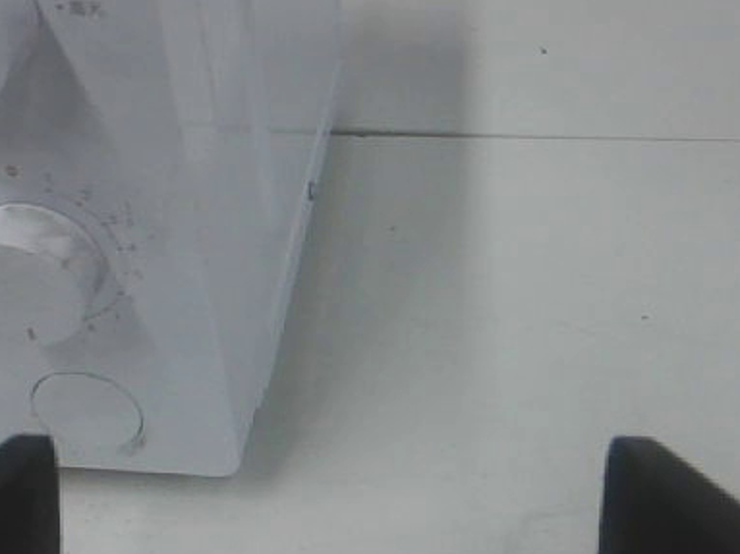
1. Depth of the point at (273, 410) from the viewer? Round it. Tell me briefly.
Relative to the camera, the point at (273, 410) sits at a depth of 37 centimetres.
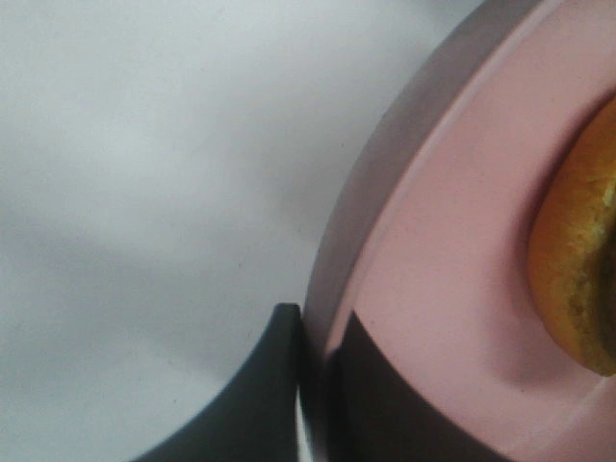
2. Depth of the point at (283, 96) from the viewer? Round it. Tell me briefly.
Relative to the camera, the point at (283, 96) sits at a depth of 22 centimetres.
